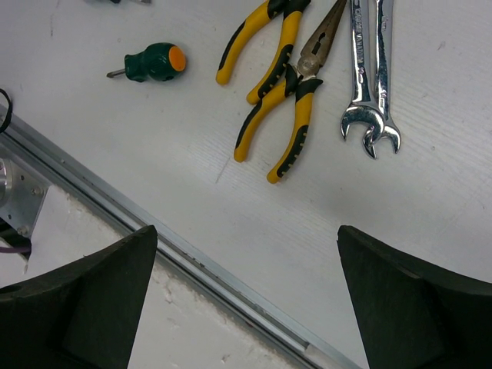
- Tell me if the tool tip is pointed at the green screwdriver with no more than 4 centimeters of miss.
A. Yes
B. No
- B
- What depth does the camera see the green screwdriver at?
A. 71.1 centimeters
B. 27.0 centimeters
C. 43.8 centimeters
- B
- I need the approach-axis distance from the fingertips to the yellow pliers at pixel (301, 81).
A. 7.3 centimeters
B. 10.6 centimeters
C. 15.3 centimeters
- C
